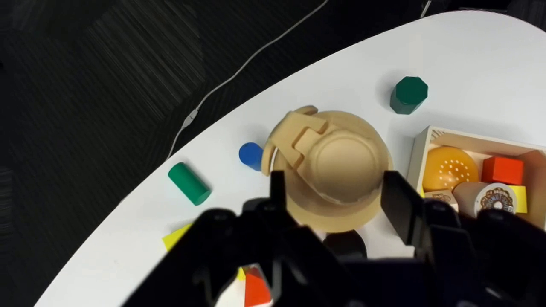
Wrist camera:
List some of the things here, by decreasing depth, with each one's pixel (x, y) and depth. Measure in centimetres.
green cylinder: [193, 188]; 41.2 cm
dark green octagonal block: [409, 93]; 38.3 cm
blue cylinder: [250, 154]; 37.7 cm
orange perforated ball: [446, 167]; 37.6 cm
red block: [257, 292]; 37.5 cm
white box: [480, 148]; 37.0 cm
black round object: [350, 244]; 36.7 cm
red block: [506, 171]; 35.8 cm
yellow block: [520, 191]; 35.1 cm
donut shop coffee pod: [471, 198]; 33.6 cm

